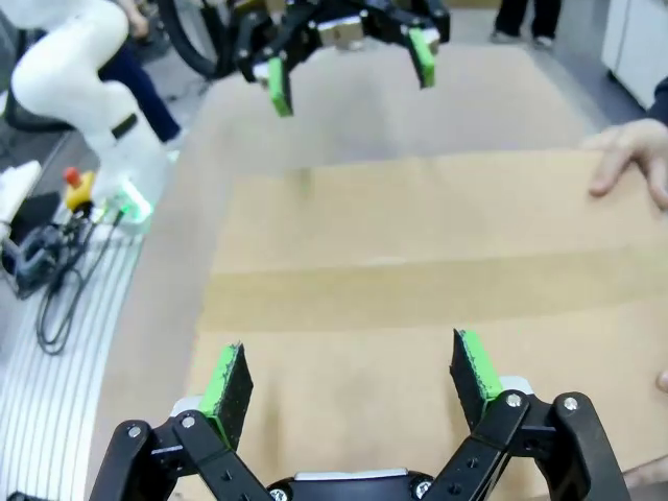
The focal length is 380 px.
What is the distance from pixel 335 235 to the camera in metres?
0.249

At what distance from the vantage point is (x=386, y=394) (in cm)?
18.2

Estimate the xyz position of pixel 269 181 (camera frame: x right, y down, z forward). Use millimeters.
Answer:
(-51, -62, 297)

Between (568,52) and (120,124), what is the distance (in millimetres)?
3247

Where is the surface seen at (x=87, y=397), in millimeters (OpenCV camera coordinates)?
(-375, 210, 466)

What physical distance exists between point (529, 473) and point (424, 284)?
12.0 cm

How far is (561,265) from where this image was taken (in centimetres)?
20.5

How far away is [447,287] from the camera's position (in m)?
0.212

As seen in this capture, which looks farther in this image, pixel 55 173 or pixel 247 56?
pixel 55 173

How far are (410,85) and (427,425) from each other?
514 millimetres

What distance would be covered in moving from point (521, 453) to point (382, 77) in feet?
1.941

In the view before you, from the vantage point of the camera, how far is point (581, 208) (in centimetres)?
22.6

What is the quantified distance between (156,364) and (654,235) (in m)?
0.438

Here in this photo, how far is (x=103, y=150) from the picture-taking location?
0.549 metres

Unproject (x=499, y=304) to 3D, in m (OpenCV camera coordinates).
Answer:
(0.093, 0.026, 0.199)

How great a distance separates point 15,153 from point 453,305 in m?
3.509

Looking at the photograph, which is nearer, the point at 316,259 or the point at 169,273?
the point at 316,259

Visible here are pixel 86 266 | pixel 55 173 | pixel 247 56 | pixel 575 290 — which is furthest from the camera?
pixel 55 173

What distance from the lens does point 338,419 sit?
0.583 feet

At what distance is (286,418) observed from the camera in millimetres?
182

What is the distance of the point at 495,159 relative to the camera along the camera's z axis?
10.54 inches

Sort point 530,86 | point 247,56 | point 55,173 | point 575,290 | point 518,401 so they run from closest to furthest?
point 518,401 → point 575,290 → point 247,56 → point 530,86 → point 55,173
